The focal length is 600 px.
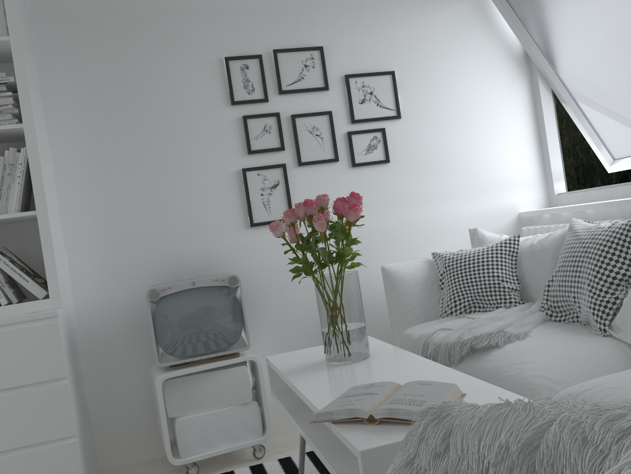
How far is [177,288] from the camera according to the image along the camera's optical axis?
2.62 metres

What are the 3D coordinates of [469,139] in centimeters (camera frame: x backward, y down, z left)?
(-343, -56, -89)

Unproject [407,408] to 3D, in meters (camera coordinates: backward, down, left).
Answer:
(-1.37, 0.39, -0.21)

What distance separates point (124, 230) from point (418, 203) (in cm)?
157

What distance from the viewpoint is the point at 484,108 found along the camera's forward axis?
11.3 feet

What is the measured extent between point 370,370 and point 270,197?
1.42 metres

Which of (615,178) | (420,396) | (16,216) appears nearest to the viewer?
(420,396)

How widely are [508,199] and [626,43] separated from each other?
100 cm

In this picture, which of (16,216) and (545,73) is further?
(545,73)

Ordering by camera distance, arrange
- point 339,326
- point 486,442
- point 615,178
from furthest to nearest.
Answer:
point 615,178, point 339,326, point 486,442

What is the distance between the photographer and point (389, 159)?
3.29 metres

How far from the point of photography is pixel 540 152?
3.54 m

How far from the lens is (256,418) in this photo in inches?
106

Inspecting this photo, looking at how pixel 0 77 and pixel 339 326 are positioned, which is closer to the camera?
pixel 339 326

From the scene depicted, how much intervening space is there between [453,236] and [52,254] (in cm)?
208

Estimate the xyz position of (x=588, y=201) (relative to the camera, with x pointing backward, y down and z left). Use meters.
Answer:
(-3.22, -0.19, -1.48)

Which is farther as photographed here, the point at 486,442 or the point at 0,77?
the point at 0,77

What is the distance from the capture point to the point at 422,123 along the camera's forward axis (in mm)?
3359

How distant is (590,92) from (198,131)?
2.16 m

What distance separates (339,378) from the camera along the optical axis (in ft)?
6.19

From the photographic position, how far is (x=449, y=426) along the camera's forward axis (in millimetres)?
897

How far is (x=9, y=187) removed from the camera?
2.60 meters

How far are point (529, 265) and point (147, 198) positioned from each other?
6.16 ft
